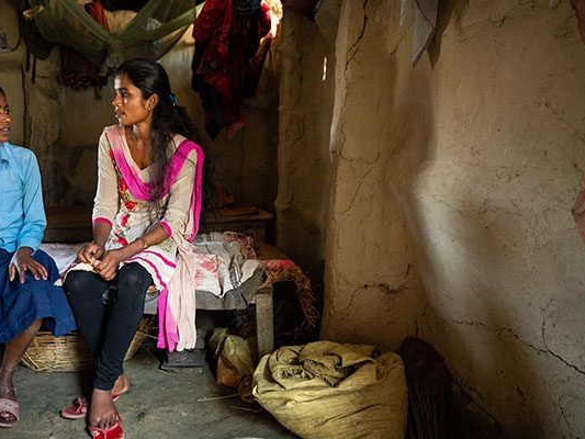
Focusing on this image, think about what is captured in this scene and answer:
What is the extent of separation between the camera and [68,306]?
2.32 meters

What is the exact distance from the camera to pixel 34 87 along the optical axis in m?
4.77

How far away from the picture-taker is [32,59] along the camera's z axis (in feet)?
15.5

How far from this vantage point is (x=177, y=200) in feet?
8.35

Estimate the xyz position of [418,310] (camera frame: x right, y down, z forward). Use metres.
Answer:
(0.61, 0.44, 2.61)

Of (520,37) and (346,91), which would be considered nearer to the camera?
(520,37)

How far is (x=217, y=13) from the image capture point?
12.7ft

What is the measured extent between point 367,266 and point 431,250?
45cm

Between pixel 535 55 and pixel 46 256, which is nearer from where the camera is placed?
pixel 535 55

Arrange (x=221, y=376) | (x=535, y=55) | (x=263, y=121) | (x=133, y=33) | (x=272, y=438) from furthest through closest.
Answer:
1. (x=263, y=121)
2. (x=133, y=33)
3. (x=221, y=376)
4. (x=272, y=438)
5. (x=535, y=55)

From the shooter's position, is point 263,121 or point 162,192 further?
point 263,121

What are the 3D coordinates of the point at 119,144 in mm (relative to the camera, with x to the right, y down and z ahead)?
(-867, -376, 2580)

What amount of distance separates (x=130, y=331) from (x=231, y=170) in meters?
3.04

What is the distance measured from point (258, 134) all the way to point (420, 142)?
293cm

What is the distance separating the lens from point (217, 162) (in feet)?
16.7

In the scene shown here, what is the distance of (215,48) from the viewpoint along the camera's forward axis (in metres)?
3.93

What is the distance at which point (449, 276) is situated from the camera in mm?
2196

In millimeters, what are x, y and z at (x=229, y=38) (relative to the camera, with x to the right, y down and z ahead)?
(-469, -1345, 3900)

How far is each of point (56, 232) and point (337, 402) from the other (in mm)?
2613

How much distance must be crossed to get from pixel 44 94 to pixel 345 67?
11.3 feet

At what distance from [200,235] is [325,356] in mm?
1516

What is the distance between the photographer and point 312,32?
3.66 meters

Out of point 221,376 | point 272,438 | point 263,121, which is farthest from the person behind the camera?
point 263,121
